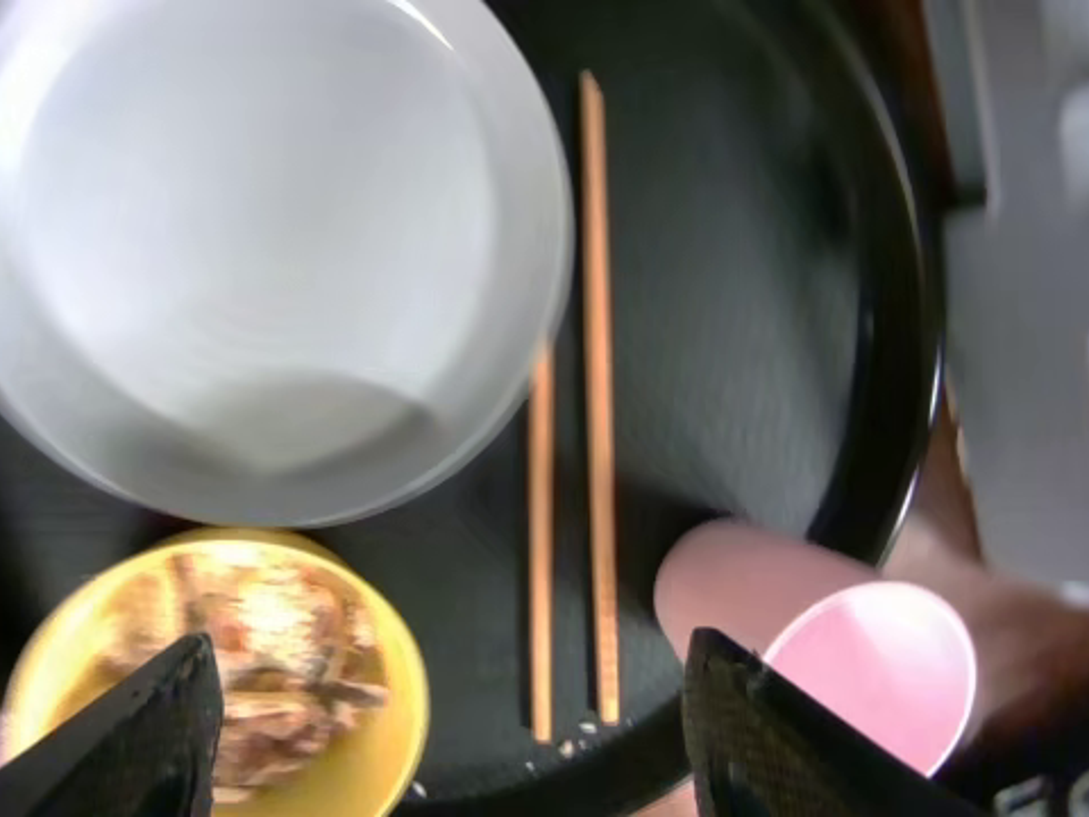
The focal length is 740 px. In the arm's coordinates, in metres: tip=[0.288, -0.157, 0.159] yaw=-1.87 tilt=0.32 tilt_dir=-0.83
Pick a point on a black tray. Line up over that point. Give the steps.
Black tray: pixel (777, 287)
Spot straight below the gripper: (375, 419)
Error right in the picture: about 0.152 m
Error up in the picture: about 0.048 m
Picture right, in the arm's axes = (cos(yaw), sin(yaw)) = (cos(-1.87), sin(-1.87)) = (-0.295, -0.956)
Picture up, in the arm's axes = (-sin(yaw), cos(yaw)) = (0.956, -0.295)
Move = error right * picture right + error up * picture up = 0.152 * (-0.295, -0.956) + 0.048 * (0.956, -0.295) = (0.001, -0.159) m
New position = tip + move = (0.288, -0.157) + (0.001, -0.159) = (0.289, -0.316) m
Length of the move = sqrt(0.001^2 + (-0.159)^2) = 0.159 m
Lined up before the move (within 0.02 m)? 0.159 >= 0.02, so no
